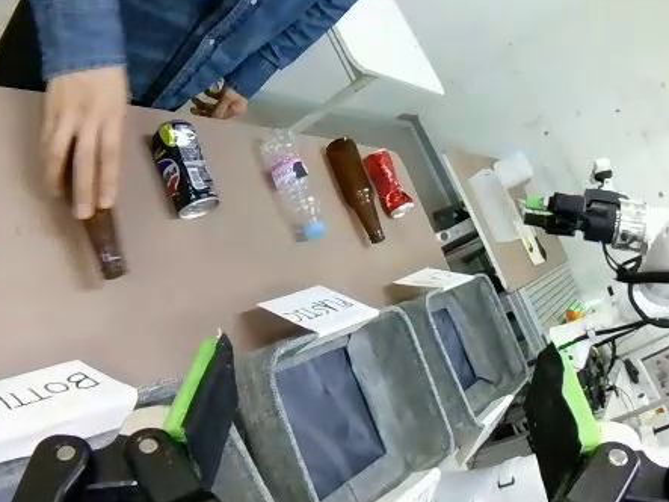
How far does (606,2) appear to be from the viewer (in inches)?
124.33

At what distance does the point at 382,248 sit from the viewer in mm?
976

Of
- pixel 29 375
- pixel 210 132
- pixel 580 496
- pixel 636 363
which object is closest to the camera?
pixel 580 496

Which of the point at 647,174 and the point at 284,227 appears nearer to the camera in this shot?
the point at 284,227

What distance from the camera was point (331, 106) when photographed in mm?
1708

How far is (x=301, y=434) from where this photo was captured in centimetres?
63.1

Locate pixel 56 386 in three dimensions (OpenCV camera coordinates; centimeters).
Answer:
(-22.5, 11.2, 39.8)

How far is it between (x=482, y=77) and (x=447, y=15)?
3.100ft

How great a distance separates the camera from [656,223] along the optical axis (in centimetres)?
79.2

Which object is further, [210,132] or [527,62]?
[527,62]

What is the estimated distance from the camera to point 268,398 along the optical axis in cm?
51.6

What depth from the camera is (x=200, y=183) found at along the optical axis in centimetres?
62.7

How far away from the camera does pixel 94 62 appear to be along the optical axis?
1.486 feet

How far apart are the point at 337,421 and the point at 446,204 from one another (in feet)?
10.415

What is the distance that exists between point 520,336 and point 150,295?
5.434ft

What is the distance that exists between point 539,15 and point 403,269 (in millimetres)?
2968

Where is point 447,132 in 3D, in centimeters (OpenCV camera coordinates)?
(83.8, -87.3, 393.4)

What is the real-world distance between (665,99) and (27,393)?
12.119 ft

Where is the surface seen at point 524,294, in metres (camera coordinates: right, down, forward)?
(0.712, 0.166, 1.974)

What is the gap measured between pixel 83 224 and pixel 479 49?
340.7 cm

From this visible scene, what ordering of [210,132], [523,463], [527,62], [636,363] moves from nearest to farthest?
1. [210,132]
2. [523,463]
3. [636,363]
4. [527,62]

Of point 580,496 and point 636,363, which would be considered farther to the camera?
point 636,363

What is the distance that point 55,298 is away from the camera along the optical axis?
0.474 m
